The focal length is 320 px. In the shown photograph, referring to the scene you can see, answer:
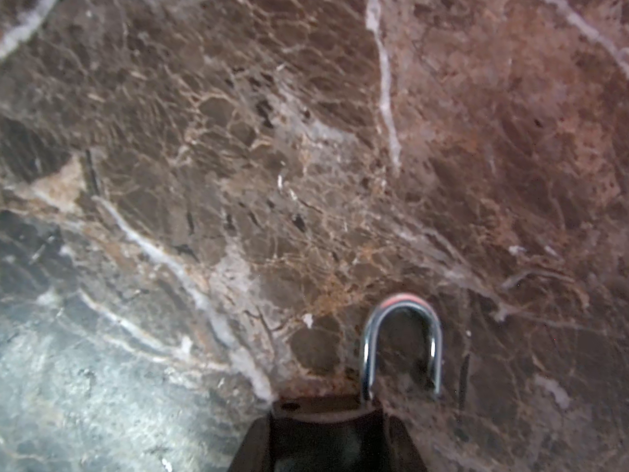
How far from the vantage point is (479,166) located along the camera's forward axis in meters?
0.104

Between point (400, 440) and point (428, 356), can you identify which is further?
point (428, 356)

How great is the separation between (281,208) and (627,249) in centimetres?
11.8

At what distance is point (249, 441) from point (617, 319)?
12.5 centimetres

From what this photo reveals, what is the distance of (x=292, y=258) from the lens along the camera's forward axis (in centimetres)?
9.8

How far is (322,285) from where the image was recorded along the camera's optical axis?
0.099 m

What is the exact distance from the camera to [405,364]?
0.100 metres

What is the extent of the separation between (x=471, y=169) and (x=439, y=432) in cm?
8.0

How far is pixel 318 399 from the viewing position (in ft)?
0.315

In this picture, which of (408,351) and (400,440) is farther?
(408,351)

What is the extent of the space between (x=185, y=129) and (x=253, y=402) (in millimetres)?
79

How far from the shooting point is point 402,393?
3.94 inches

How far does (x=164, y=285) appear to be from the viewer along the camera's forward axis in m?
0.095

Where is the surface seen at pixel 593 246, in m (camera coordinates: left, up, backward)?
(-0.094, -0.003, -0.107)

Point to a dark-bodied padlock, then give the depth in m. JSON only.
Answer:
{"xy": [321, 447], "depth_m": 0.084}

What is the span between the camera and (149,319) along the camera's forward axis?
9.5 cm

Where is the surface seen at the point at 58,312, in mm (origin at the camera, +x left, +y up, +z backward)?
(73, -20, -93)
